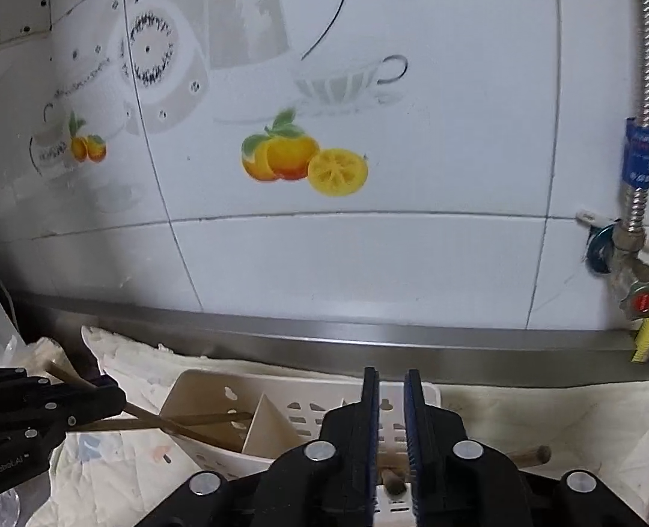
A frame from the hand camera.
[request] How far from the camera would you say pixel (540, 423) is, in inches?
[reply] 11
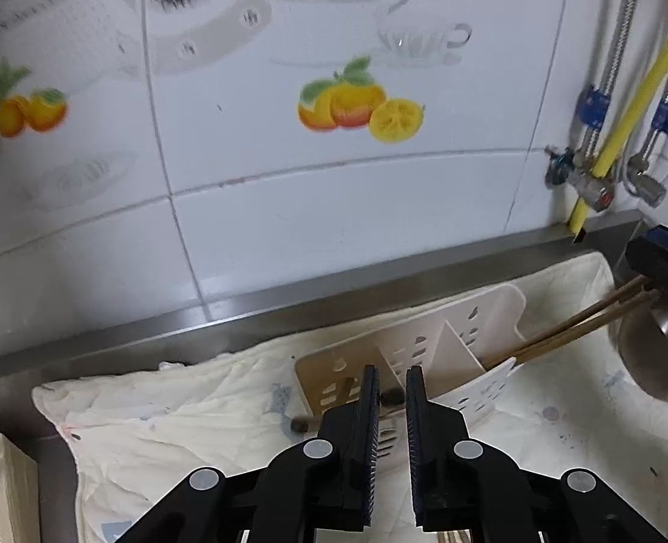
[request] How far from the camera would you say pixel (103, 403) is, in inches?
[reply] 11
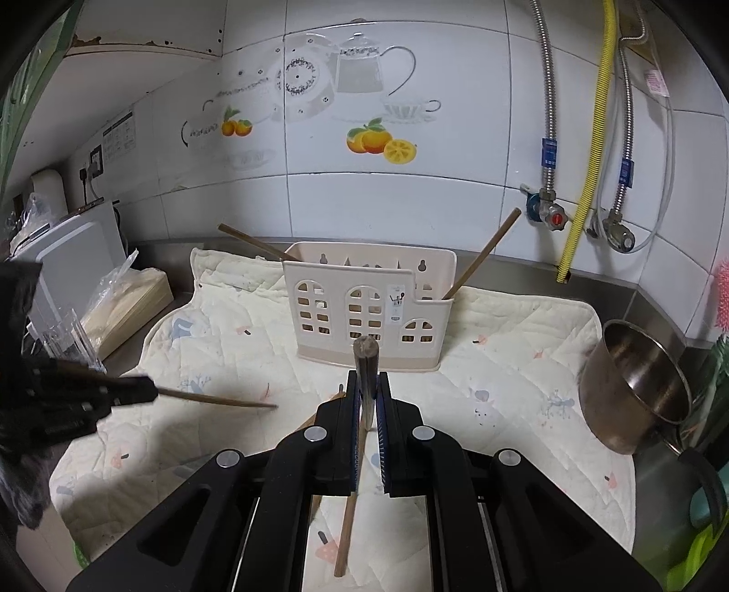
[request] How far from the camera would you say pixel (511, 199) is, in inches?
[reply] 14
